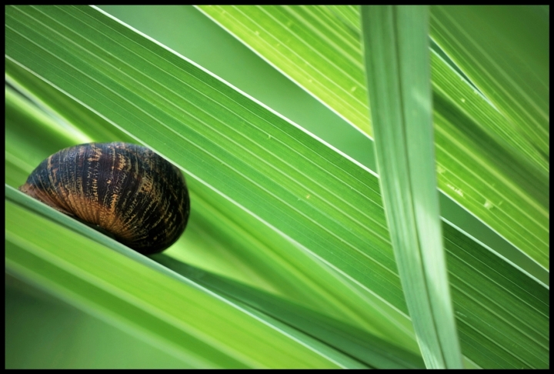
Looking at this photo, is the green leaf at (271,184) farther from the camera than the spot at (388,82)? Return a boolean. true
Looking at this photo, is the spot at (352,173) farther from the camera than the spot at (281,272)? Return a boolean. false
How far are the snail shell at (116,192) and the spot at (281,272) from each other? Measure in centimeters. No need to be exact. about 4 cm
